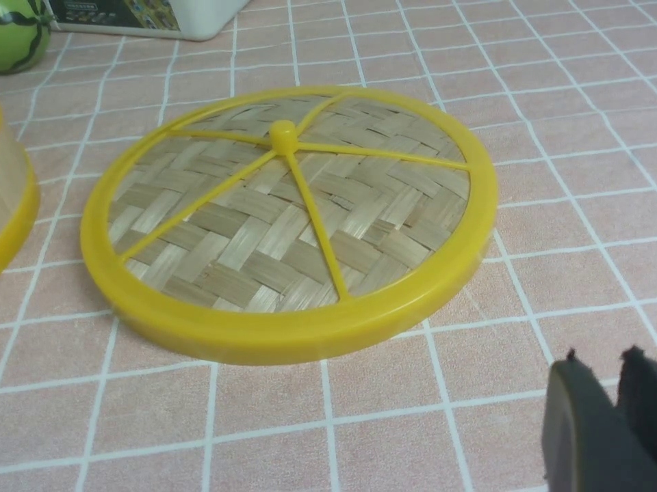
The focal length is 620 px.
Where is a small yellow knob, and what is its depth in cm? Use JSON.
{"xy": [284, 134], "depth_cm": 32.7}
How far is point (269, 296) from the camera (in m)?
0.276
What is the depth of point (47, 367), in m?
0.282
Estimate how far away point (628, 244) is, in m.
0.314
